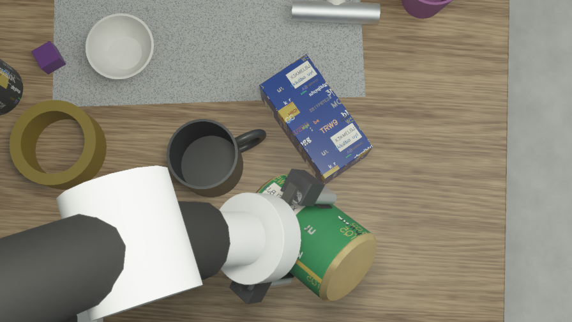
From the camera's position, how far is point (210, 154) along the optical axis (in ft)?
2.811

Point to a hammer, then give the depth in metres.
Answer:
(336,12), 0.861 metres

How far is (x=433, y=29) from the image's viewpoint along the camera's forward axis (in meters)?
0.884

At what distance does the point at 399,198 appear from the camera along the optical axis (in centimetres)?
85.1

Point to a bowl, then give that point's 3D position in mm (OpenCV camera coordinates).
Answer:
[119, 46], at (-213, -146, 879)

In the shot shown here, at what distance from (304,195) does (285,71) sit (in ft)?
0.874

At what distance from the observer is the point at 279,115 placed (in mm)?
802

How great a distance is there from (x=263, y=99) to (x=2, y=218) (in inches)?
13.93

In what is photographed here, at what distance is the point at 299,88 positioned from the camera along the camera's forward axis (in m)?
0.799

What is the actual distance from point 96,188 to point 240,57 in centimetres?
47.9

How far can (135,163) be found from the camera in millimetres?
860

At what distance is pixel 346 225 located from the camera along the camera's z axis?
0.607 metres

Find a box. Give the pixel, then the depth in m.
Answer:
(315,119), 0.793 m

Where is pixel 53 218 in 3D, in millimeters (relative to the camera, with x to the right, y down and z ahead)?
(-288, 71, 850)

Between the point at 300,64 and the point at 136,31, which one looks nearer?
the point at 300,64

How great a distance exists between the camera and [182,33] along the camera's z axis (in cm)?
88.5

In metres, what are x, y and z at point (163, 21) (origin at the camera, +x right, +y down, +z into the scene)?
(-0.158, -0.180, 0.888)

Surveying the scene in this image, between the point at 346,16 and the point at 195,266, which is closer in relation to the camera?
the point at 195,266

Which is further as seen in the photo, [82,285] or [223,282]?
[223,282]

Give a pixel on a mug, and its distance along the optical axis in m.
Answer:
[209, 156], 0.856 m
